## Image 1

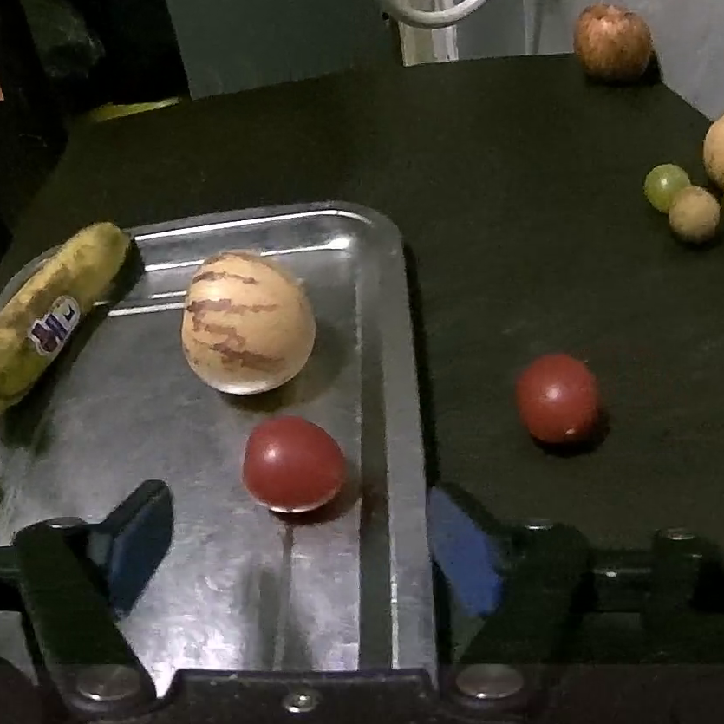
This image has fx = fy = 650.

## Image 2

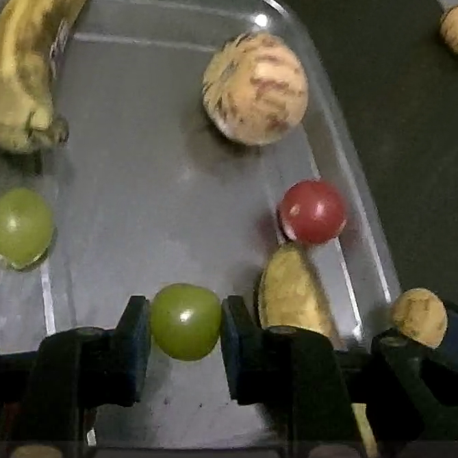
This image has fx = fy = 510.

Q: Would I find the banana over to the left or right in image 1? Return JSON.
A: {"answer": "left"}
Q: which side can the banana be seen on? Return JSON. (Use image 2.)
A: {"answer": "left"}
